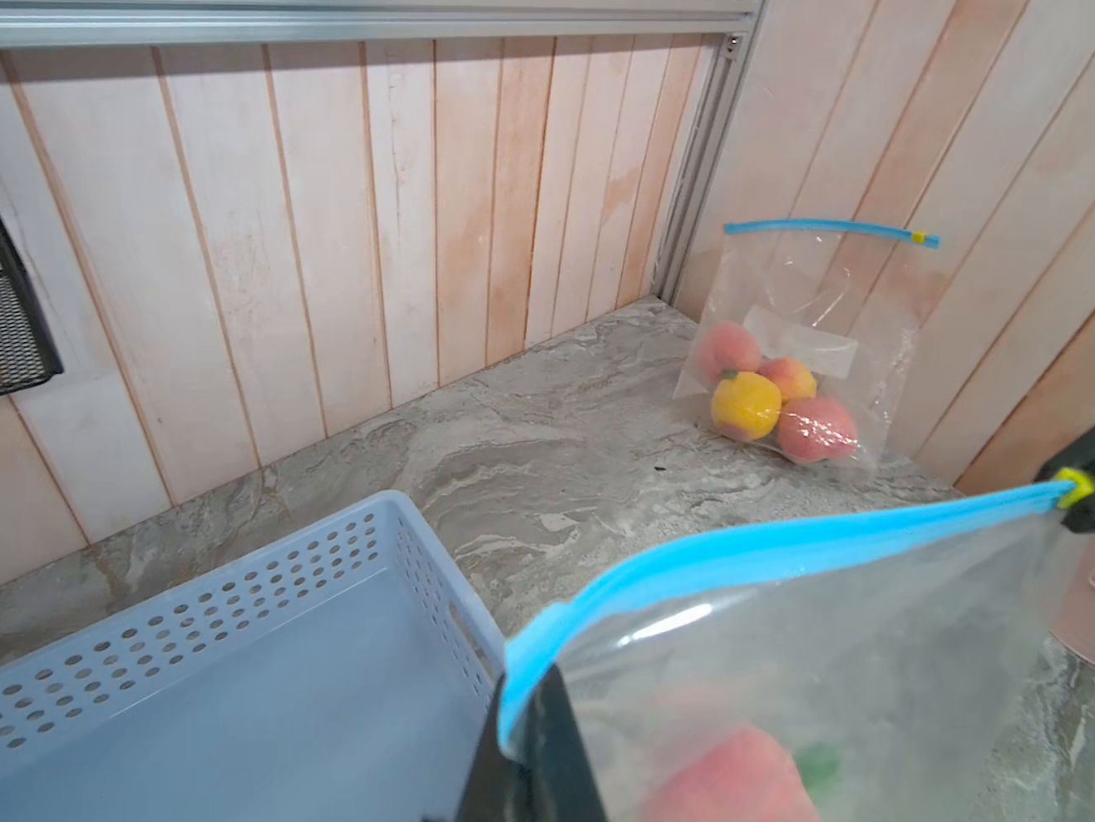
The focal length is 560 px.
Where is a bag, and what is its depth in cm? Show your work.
Location: (795, 369)
Endpoints: (774, 449), (843, 221)
Size in the image = sqrt((843 - 774)**2 + (449 - 221)**2) = 238 px
Real size ~ 27.8 cm
Distance from the camera = focal length * real size / size in the image = 560 * 27.8 / 238 = 65.4 cm
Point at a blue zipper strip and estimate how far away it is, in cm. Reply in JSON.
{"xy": [767, 224], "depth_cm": 72.7}
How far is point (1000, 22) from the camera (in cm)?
51.8
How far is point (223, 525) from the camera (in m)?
0.491
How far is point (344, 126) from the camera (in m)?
0.444
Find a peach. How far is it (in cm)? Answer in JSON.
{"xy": [817, 432], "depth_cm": 58.4}
